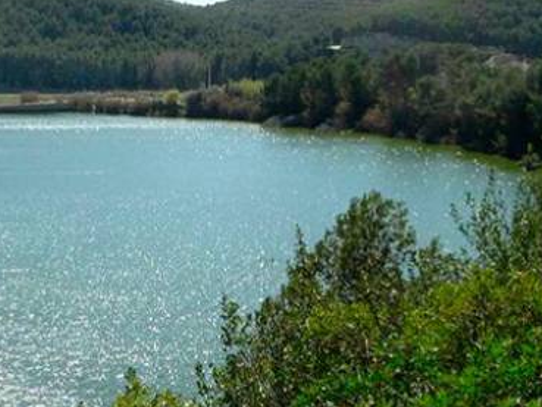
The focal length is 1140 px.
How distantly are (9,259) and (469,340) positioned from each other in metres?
43.3

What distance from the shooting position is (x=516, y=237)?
87.2ft

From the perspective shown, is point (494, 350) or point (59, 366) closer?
point (494, 350)

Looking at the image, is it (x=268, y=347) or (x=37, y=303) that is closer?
(x=268, y=347)

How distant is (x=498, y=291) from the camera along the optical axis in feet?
50.1

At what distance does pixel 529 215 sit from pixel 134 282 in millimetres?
23366

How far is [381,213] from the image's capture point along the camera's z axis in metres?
23.8

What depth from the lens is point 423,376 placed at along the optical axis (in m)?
13.5

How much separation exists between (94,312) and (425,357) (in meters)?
32.7

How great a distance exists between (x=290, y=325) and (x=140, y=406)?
4.55 m

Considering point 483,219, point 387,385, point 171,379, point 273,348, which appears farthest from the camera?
point 171,379

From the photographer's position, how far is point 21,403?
3333 centimetres

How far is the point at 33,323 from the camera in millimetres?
42463

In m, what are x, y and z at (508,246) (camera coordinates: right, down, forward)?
(5.54, 1.00, 27.22)

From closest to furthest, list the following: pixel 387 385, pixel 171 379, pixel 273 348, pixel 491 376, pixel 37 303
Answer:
pixel 491 376
pixel 387 385
pixel 273 348
pixel 171 379
pixel 37 303

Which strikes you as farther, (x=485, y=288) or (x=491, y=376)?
(x=485, y=288)

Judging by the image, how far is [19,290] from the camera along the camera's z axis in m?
48.1

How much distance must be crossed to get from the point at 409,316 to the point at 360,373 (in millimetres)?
2426

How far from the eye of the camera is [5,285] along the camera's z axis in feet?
161

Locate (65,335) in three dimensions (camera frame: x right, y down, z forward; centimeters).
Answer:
(-742, 478, 4083)

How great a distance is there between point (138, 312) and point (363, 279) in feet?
78.1

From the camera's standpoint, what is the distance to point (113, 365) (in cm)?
3733

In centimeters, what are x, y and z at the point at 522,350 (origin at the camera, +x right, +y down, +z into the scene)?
(255, 150, 1189)
